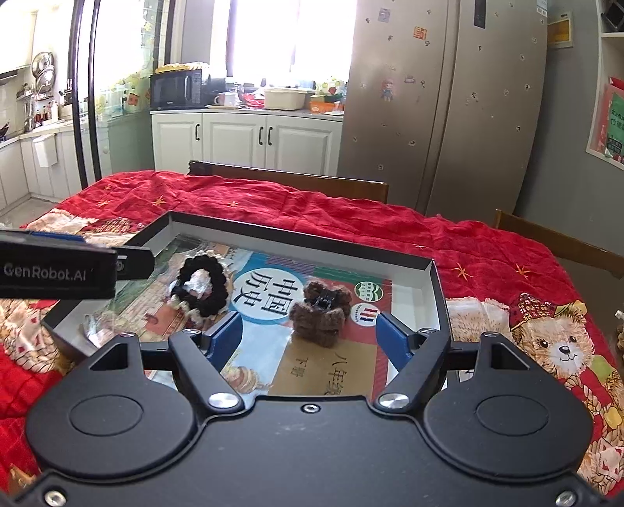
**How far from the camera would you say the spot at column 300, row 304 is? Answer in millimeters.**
223mm from the camera.

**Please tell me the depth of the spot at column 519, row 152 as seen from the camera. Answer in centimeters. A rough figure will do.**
Maybe 104cm.

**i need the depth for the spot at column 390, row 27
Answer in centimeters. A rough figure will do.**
The camera is 92cm from the spot at column 390, row 27.

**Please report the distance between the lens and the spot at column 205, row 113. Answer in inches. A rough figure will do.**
Roughly 64in.

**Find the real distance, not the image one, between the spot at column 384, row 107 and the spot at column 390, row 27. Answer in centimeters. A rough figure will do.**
Just about 37cm.

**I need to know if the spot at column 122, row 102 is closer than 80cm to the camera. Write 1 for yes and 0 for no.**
0

